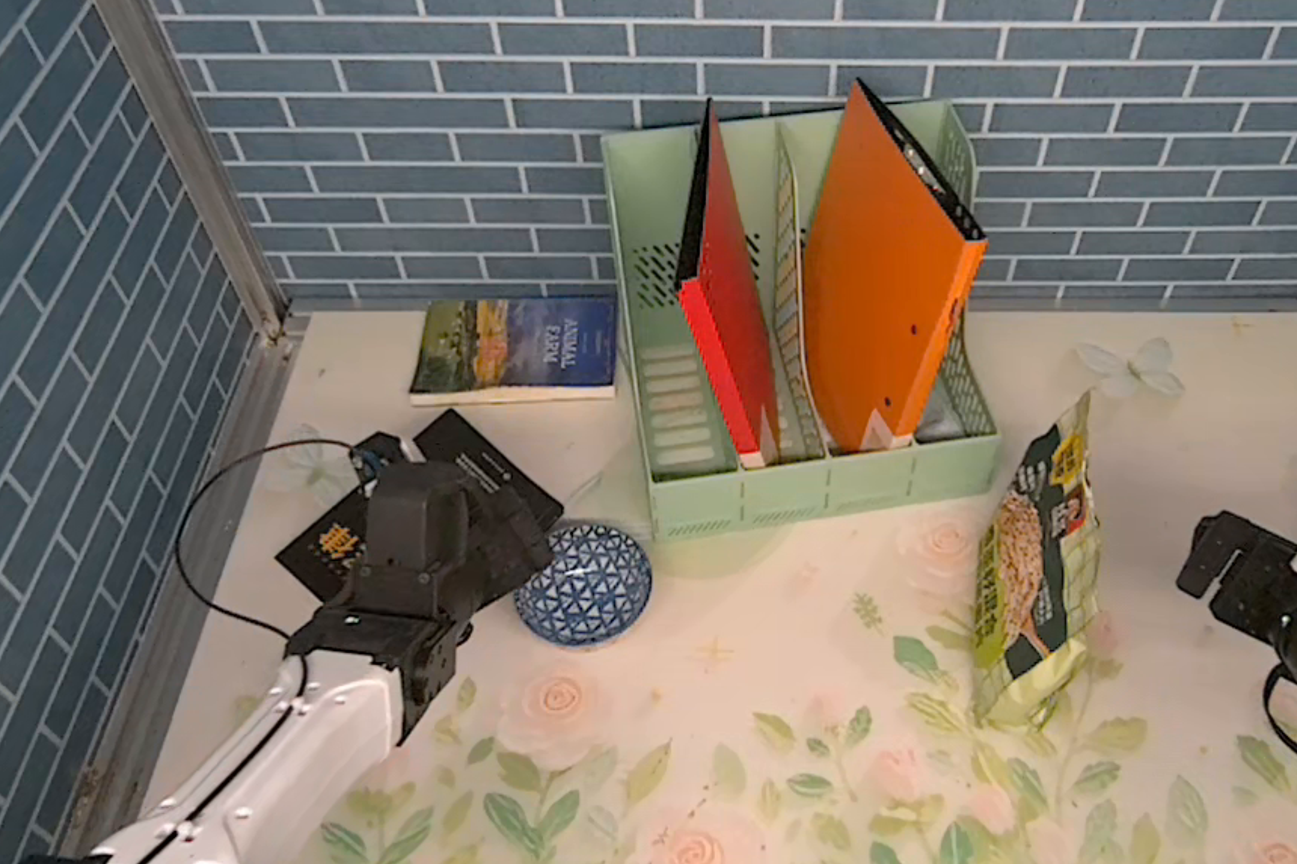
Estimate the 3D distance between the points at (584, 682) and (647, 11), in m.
0.594
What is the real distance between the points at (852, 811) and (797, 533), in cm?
26.3
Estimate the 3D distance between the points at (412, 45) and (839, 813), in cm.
76.9
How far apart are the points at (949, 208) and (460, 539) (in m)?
0.446
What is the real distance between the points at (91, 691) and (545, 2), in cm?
71.1
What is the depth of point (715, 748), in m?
0.914
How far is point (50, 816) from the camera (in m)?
0.890
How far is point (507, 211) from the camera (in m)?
1.173
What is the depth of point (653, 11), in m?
0.995
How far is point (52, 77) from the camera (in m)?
0.891
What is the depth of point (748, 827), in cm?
87.4
